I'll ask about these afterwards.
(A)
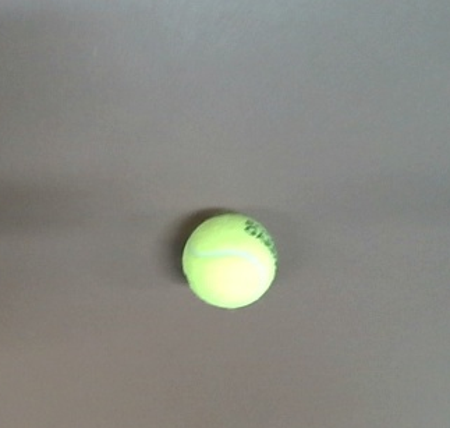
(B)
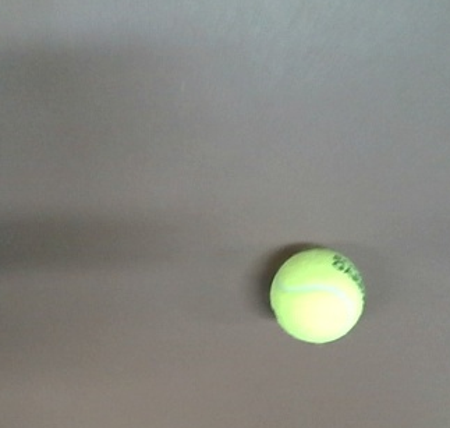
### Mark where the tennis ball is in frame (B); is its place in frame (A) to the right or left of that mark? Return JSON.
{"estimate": "left"}

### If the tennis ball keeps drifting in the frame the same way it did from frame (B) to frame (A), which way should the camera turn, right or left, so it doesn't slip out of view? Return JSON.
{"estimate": "left"}

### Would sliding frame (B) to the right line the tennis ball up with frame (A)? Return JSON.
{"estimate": "no"}

